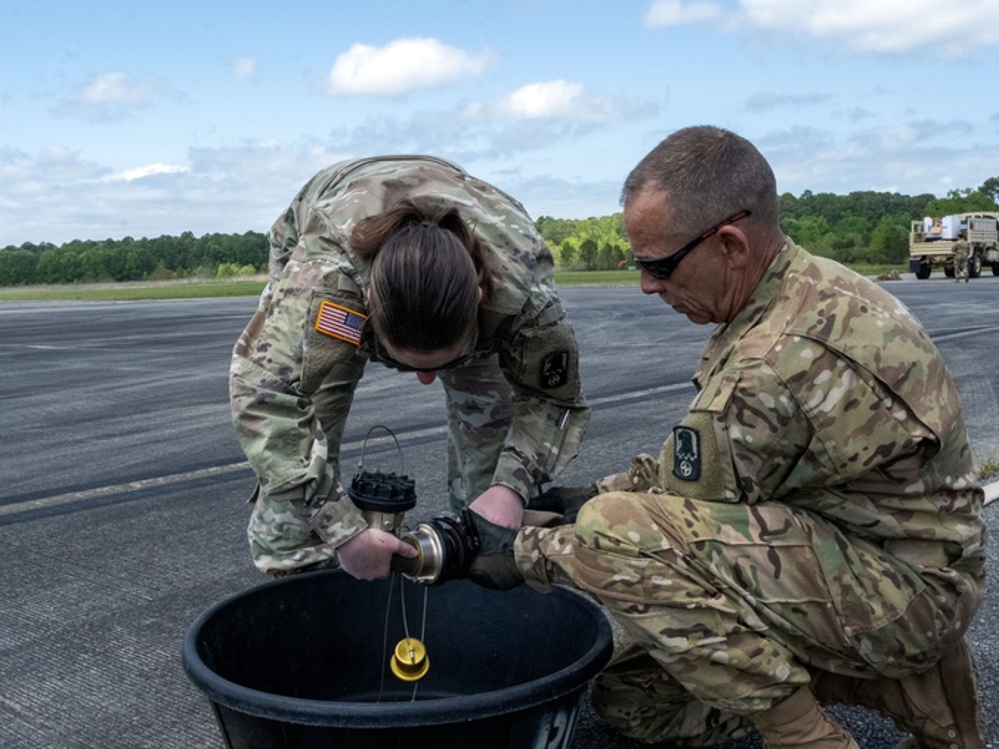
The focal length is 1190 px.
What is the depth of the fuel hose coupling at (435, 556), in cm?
274.0
